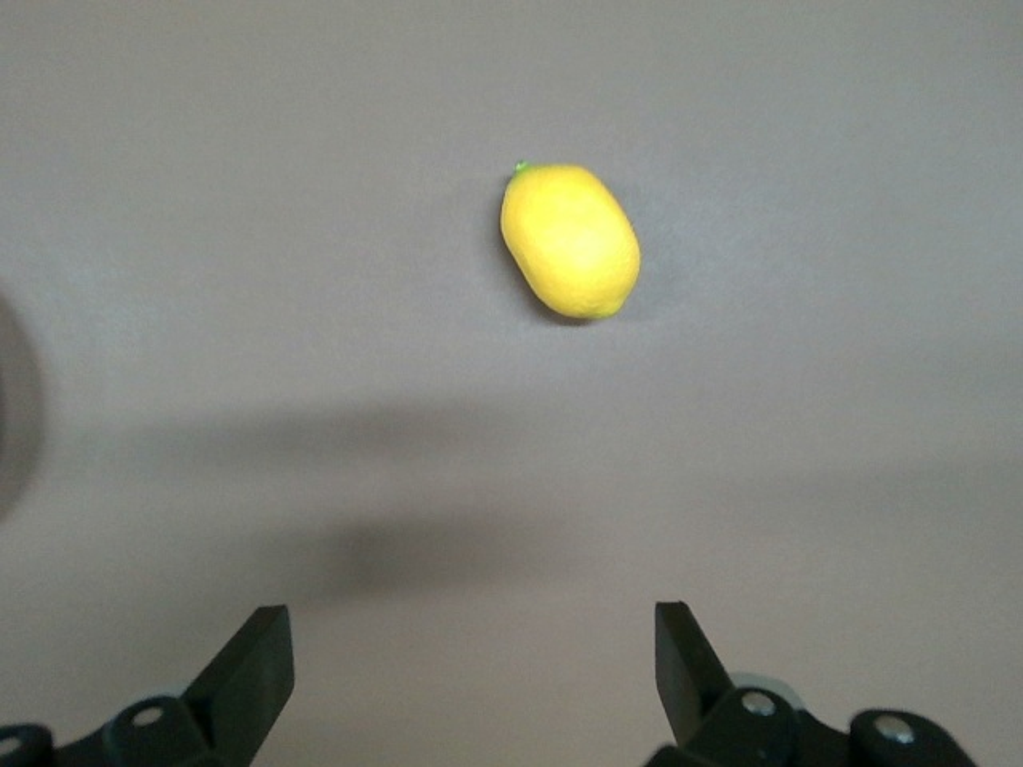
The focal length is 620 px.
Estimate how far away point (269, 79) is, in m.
0.340
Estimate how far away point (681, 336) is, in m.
0.359
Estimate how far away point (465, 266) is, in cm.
35.2
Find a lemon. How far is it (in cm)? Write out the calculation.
Position in the image: (566, 230)
Opposite edges: (530, 164), (613, 314)
Size in the image = sqrt((613 - 530)^2 + (314 - 164)^2) = 171 px
Actual size ≈ 8.7 cm
Distance from the camera = focal length * actual size / size in the image = 620 * 8.7 / 171 = 31.5 cm
